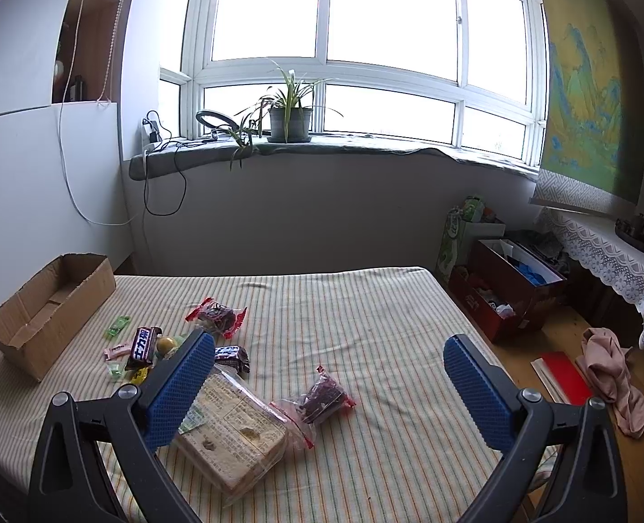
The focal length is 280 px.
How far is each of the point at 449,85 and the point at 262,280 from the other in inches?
65.16

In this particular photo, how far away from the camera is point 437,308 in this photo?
0.40 m

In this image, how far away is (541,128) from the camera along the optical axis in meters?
1.40

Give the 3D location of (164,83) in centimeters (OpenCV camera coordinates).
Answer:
(-76.1, -84.4, 96.7)

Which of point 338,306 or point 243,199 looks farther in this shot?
point 243,199

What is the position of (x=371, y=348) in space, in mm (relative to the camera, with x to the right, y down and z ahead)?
(63, 111, 337)

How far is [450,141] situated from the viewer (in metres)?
1.53

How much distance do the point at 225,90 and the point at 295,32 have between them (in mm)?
512

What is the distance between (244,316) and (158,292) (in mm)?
193

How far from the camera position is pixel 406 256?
37.66 inches

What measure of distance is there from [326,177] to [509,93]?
1.70 metres

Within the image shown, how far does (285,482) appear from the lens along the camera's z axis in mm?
180

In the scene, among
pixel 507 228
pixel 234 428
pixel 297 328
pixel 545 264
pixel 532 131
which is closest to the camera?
pixel 234 428

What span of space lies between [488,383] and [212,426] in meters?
0.21

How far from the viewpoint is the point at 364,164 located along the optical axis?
2.587 feet

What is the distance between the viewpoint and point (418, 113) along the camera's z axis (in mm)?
1429

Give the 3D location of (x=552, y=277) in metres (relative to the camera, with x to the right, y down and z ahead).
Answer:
(0.721, 0.055, 0.645)

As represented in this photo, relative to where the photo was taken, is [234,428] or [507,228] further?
[507,228]

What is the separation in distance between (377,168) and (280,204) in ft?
1.03

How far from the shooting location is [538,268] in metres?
0.71

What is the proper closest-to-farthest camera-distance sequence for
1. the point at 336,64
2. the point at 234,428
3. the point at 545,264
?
the point at 234,428 → the point at 545,264 → the point at 336,64

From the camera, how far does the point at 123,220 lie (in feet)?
2.44

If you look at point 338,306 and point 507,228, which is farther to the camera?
point 507,228
